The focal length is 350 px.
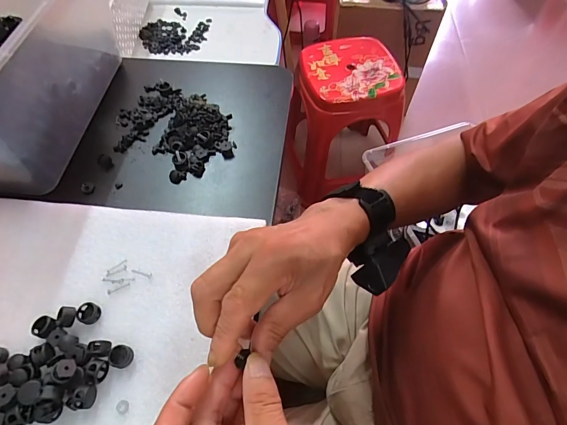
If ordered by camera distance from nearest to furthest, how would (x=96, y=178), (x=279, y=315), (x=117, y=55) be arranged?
(x=279, y=315), (x=96, y=178), (x=117, y=55)

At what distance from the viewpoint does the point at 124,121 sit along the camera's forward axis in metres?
0.44

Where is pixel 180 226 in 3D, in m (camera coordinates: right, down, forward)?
(-0.101, 0.014, 0.346)

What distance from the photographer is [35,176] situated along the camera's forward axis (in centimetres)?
35.8

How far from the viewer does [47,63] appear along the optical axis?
0.35 meters

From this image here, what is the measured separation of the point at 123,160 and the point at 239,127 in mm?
141

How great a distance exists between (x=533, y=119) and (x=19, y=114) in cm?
45.5

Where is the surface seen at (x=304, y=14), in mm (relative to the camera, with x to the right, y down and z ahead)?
(120, -1137, 2022)

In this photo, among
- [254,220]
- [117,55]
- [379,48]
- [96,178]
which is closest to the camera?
[254,220]

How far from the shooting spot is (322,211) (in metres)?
0.30

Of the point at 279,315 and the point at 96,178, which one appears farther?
the point at 96,178

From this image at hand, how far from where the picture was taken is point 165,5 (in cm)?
78.0

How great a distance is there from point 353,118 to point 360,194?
72.3cm

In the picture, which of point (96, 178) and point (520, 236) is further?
point (96, 178)

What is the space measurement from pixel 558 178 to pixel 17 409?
433 mm

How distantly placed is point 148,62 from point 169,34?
0.26m

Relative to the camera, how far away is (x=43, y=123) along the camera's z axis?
14.00 inches

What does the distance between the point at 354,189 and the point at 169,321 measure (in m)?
0.20

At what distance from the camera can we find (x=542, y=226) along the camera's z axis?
26.2 cm

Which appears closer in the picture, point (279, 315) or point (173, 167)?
point (279, 315)

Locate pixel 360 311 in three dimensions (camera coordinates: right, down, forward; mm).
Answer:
(97, 126, 448)

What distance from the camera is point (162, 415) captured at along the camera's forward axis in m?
0.20

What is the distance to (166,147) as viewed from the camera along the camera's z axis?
413mm
